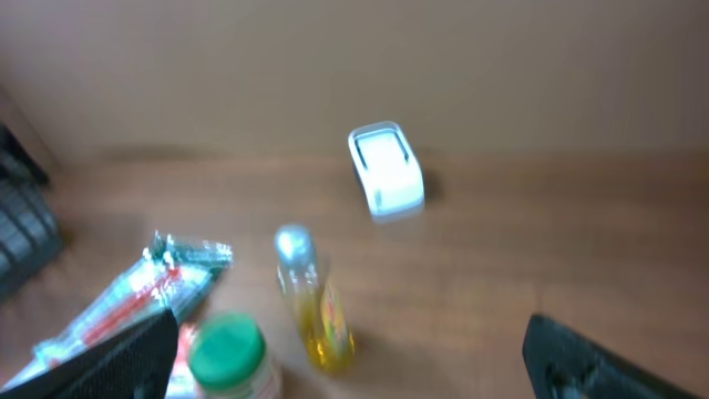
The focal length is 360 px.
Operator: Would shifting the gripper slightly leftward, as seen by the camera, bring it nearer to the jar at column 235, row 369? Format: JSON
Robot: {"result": "yes"}
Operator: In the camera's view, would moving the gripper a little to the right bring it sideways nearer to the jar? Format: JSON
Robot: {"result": "no"}
